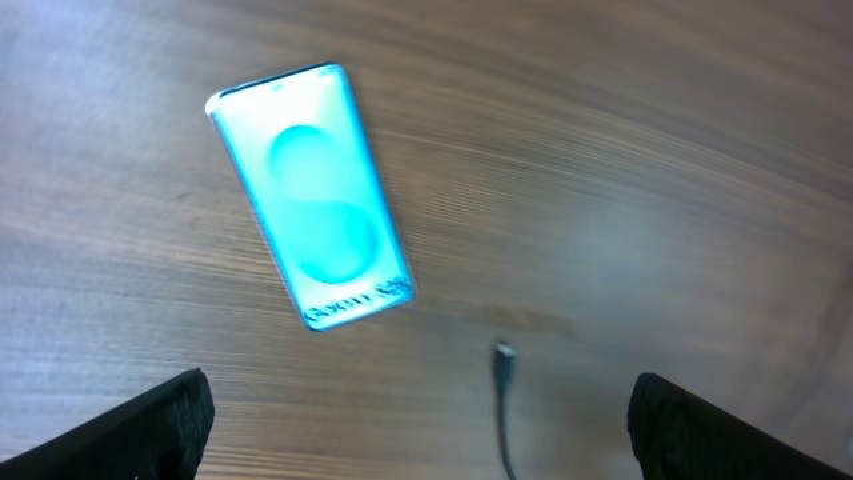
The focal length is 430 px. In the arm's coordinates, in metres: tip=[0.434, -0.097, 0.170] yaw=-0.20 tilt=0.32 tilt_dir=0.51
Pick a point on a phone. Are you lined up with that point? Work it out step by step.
Phone: at (285, 120)
Spot straight below the gripper: (355, 227)
Gap right in the image ≈ -0.036 m
Gap up in the image ≈ 0.061 m
Image right, in the arm's axes = (cos(yaw), sin(yaw)) = (cos(-0.20), sin(-0.20)) = (0.980, -0.199)
Image up, in the arm's axes = (-sin(yaw), cos(yaw)) = (0.199, 0.980)
Move = gap right * image right + gap up * image up = -0.036 * (0.980, -0.199) + 0.061 * (0.199, 0.980) = (-0.023, 0.067) m
New position = tip + move = (0.434, -0.097) + (-0.023, 0.067) = (0.411, -0.030) m
Distance to move = sqrt((-0.023)^2 + 0.067^2) = 0.071 m
Lined up (within 0.02 m)? 0.071 >= 0.02, so no
